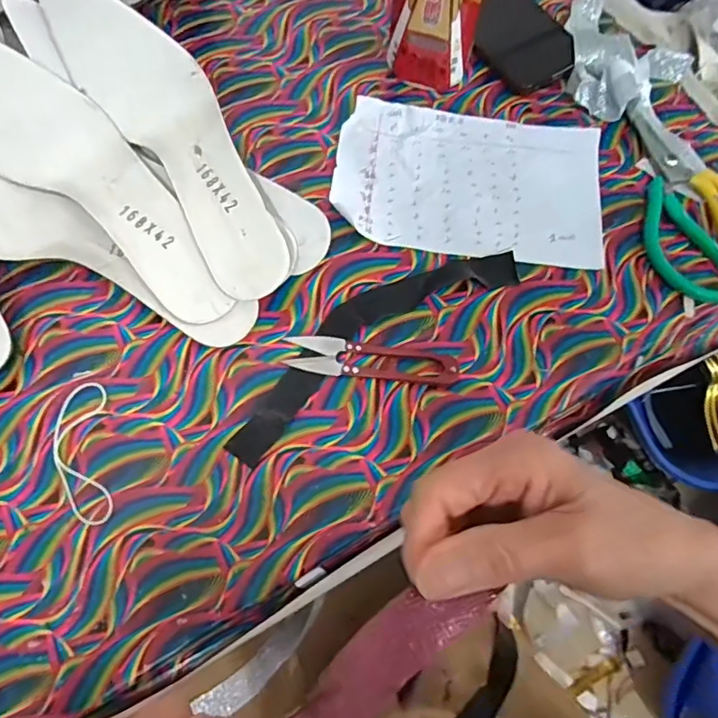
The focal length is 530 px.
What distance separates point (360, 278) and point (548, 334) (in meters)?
0.138

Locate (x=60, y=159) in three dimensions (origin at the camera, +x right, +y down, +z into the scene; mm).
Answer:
(-210, -140, 374)

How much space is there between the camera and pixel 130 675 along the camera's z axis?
293 millimetres

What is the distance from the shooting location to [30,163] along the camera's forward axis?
36.8cm

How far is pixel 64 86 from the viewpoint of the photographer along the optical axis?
0.377 m

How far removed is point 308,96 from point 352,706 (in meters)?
0.431

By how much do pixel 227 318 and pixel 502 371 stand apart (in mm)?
191

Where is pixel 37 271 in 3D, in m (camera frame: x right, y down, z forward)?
(-0.227, -0.062, 0.375)

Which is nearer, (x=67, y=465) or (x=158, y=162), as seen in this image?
(x=67, y=465)

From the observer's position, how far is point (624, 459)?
1.015 m

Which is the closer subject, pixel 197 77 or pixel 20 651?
pixel 20 651

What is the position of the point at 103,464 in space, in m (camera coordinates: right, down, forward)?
(-0.160, 0.066, 0.332)

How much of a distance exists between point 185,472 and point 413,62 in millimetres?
359

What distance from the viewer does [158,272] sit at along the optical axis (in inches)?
13.93

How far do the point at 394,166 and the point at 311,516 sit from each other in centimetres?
27.2

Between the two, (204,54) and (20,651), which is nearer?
(20,651)

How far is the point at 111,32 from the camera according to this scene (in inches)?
14.70

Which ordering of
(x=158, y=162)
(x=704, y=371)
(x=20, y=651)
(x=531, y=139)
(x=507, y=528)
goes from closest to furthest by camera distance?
1. (x=507, y=528)
2. (x=20, y=651)
3. (x=158, y=162)
4. (x=531, y=139)
5. (x=704, y=371)

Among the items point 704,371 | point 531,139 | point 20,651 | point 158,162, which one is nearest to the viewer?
point 20,651

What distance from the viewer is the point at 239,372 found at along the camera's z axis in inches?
14.00

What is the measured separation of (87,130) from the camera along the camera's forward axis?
1.245ft

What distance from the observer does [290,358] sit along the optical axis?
1.182 feet

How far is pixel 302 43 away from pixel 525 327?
1.035 feet
